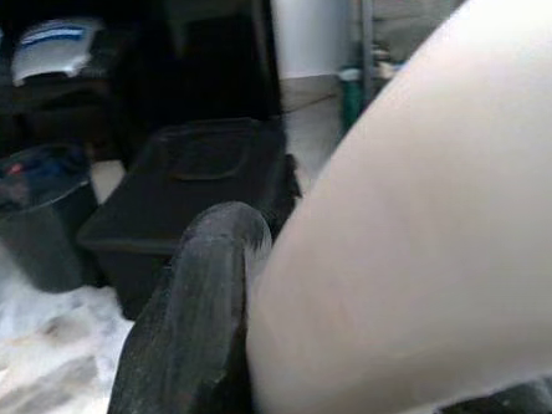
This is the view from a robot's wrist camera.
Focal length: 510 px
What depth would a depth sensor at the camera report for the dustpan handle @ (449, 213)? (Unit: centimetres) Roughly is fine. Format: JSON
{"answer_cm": 7}
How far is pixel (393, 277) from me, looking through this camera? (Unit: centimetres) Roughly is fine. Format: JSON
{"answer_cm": 7}
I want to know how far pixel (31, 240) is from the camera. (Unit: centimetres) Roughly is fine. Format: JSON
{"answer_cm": 99}
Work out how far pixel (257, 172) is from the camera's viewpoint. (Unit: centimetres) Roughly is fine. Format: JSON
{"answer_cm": 100}
